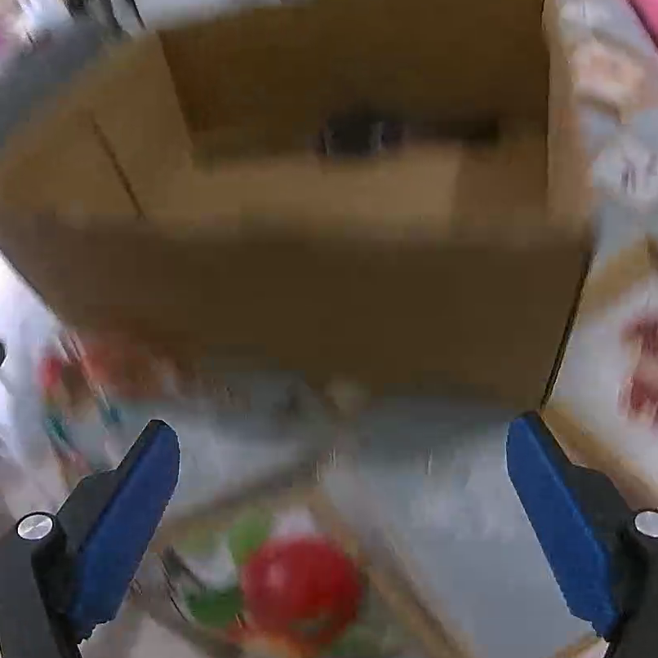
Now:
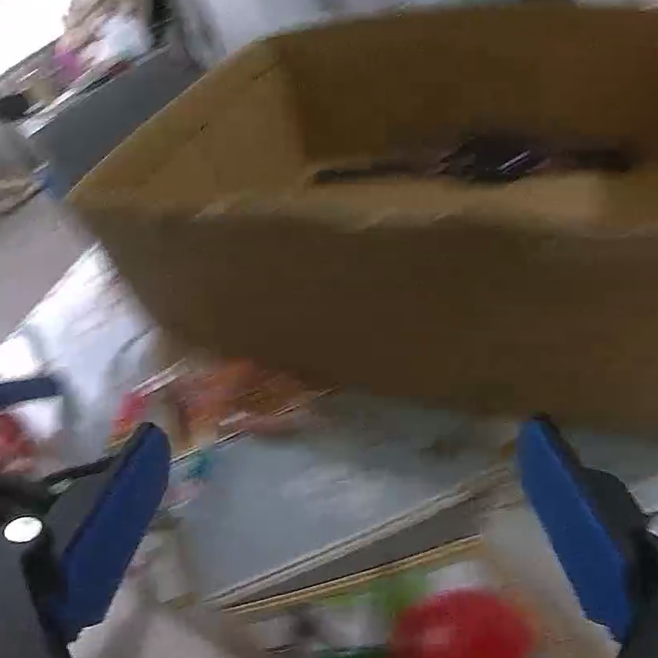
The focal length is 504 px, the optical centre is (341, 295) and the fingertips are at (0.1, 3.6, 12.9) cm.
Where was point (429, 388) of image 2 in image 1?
[277, 355]
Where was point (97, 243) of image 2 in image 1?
out of view
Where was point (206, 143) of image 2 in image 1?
[94, 133]
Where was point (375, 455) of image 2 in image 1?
[230, 417]
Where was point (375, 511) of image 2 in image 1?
[230, 466]
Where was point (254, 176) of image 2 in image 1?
[142, 162]
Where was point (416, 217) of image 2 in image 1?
[255, 225]
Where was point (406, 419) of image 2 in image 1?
[259, 384]
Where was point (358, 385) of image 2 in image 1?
[218, 356]
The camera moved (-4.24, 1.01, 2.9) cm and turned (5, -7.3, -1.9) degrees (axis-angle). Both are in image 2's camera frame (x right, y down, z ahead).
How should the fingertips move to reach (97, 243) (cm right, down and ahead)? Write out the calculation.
Same point in image 1: out of view, so can't triangulate
Depth ≈ 23.0 cm
Right of the camera ≈ -12.2 cm
Down from the camera ≈ -2.6 cm
Offset = (right, down, depth) - fingertips = (-12.2, -2.6, 23.0) - (0.1, 3.6, 12.9) = (-12.3, -6.2, 10.1) cm
Between the fingers? no
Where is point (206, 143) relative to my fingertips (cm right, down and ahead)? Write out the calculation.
Same point in image 1: (94, 133)
Lens distortion: too large to triangulate
Depth ≈ 29.6 cm
Right of the camera ≈ -8.4 cm
Down from the camera ≈ -9.5 cm
Offset = (right, down, depth) - fingertips = (-8.4, -9.5, 29.6) - (0.1, 3.6, 12.9) = (-8.5, -13.1, 16.7) cm
Between the fingers? no
